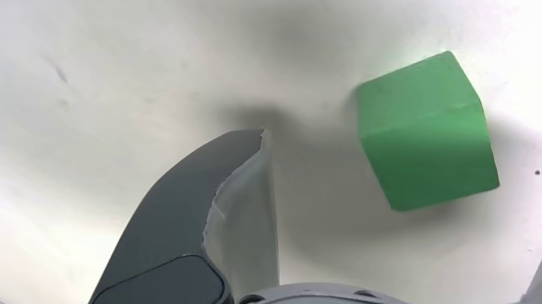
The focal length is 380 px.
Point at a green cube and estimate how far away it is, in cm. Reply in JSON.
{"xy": [425, 130], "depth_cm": 12.6}
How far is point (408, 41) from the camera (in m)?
0.148
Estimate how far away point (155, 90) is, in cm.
17.9
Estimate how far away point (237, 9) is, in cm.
15.1
